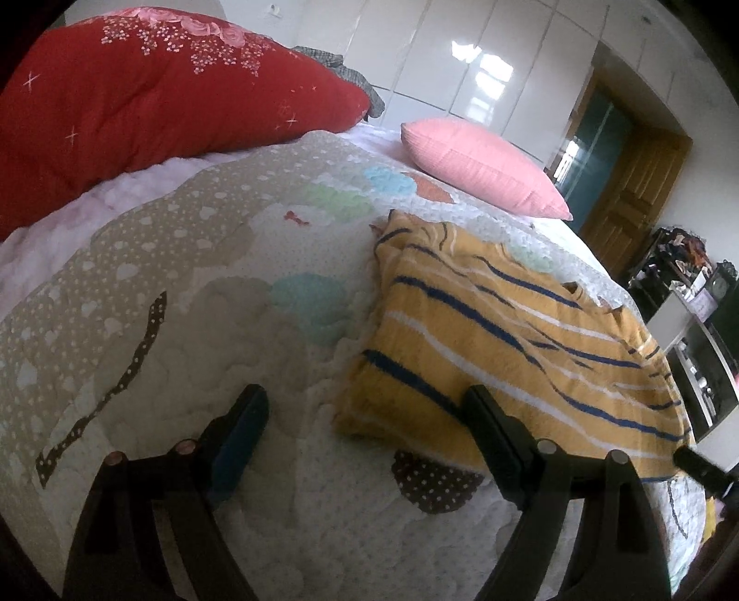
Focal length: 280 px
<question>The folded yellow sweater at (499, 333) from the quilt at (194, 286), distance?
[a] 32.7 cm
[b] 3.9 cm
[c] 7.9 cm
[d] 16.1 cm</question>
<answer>[d] 16.1 cm</answer>
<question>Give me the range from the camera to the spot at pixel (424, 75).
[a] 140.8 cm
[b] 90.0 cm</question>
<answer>[a] 140.8 cm</answer>
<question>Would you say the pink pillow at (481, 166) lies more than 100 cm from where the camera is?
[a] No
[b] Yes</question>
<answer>[a] No</answer>
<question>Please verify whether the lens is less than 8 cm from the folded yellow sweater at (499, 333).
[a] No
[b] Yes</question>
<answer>[a] No</answer>
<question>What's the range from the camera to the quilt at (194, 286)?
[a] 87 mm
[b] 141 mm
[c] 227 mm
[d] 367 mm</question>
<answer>[b] 141 mm</answer>
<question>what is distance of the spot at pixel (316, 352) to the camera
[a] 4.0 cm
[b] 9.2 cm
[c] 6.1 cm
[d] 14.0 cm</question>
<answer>[d] 14.0 cm</answer>
